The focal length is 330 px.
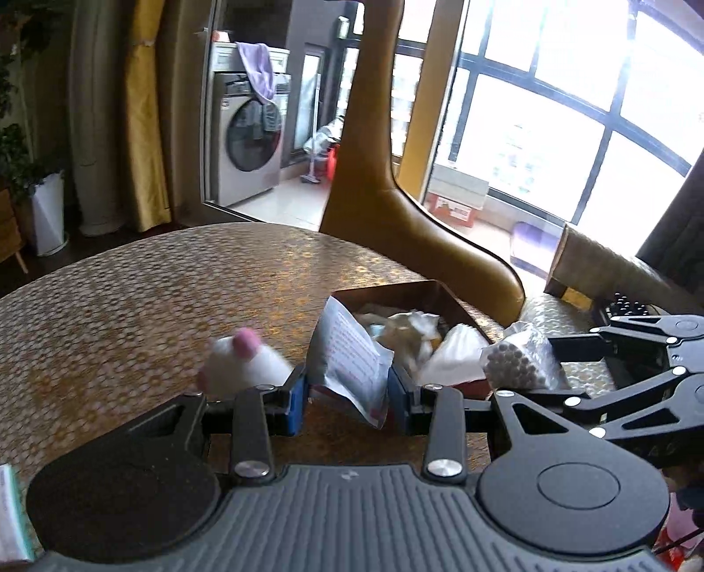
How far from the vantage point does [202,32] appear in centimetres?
104.7

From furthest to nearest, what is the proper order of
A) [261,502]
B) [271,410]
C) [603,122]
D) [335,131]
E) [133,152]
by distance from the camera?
[335,131] > [603,122] > [133,152] > [271,410] > [261,502]

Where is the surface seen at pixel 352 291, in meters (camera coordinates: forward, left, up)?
(0.450, -0.004, 0.004)

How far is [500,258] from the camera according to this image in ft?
2.79

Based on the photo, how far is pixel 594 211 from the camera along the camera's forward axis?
2080 millimetres

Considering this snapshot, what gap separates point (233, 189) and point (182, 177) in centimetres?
40.6

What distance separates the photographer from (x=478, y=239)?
2.19 metres

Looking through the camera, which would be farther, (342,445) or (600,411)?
(342,445)

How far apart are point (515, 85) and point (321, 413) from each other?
2.63 m

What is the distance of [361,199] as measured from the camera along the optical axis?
3.008 feet

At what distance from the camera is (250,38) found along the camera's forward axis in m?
1.74

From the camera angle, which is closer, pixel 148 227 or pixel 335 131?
pixel 148 227

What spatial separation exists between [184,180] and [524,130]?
2384mm

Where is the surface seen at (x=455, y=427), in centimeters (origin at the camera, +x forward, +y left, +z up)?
(7.8, -2.7, -3.4)

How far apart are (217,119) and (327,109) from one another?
4.455 feet

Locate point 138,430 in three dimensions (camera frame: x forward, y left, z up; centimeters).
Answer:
(6.5, 5.3, -3.4)

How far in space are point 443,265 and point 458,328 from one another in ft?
1.72

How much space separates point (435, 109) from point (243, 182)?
1.41 meters

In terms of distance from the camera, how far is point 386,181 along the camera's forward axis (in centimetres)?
89.1

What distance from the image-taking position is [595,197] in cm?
202.8

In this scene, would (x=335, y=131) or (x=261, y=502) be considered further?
(x=335, y=131)

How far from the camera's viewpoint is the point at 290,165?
2415 mm

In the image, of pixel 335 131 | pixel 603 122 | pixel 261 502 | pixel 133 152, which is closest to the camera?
pixel 261 502
